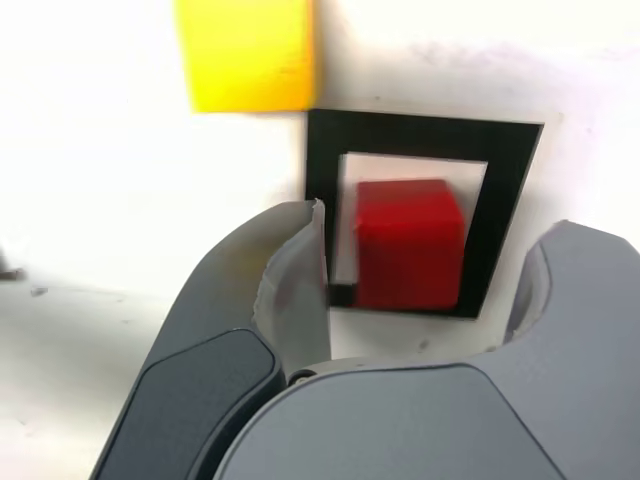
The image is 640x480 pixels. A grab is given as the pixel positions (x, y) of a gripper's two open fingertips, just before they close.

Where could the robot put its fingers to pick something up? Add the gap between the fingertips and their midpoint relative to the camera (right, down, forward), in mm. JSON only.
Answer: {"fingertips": [[331, 232], [471, 227]], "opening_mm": 62, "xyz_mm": [38, -5, 176]}

